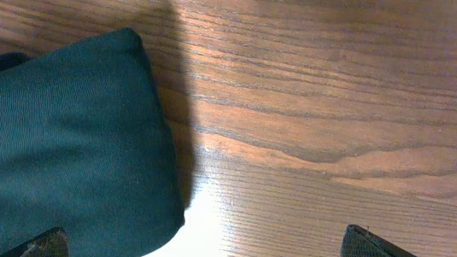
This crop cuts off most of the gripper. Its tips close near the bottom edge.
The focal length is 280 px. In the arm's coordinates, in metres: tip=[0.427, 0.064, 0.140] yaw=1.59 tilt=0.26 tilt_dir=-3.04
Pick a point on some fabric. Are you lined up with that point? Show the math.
Fabric: at (54, 157)
Spot straight below the gripper: (207, 157)
Gap right in the picture: about -0.100 m
Gap up in the picture: about 0.013 m
Picture right, in the arm's axes = (cos(yaw), sin(yaw)) = (cos(1.59), sin(1.59)) = (-0.019, 1.000)
Picture up, in the arm's axes = (-sin(yaw), cos(yaw)) = (-1.000, -0.019)
Move = gap right * picture right + gap up * picture up = -0.100 * (-0.019, 1.000) + 0.013 * (-1.000, -0.019) = (-0.011, -0.100) m
New position = tip + move = (0.427, 0.064) + (-0.011, -0.100) = (0.416, -0.036) m
Length of the move = sqrt((-0.011)^2 + (-0.100)^2) = 0.101 m
Lined up (within 0.02 m)? 0.101 >= 0.02, so no
